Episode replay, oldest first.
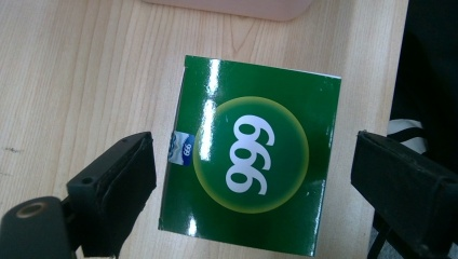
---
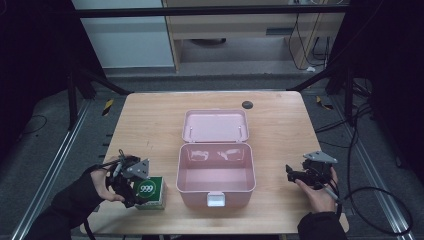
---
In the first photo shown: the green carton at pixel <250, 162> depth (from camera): 111 mm.
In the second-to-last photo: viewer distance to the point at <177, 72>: 195 mm.
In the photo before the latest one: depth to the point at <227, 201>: 111 mm.
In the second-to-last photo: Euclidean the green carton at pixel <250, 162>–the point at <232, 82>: 39 mm.
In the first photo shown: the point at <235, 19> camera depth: 193 mm.
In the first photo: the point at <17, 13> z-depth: 203 mm.
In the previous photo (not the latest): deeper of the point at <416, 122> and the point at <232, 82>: The point at <416, 122>.
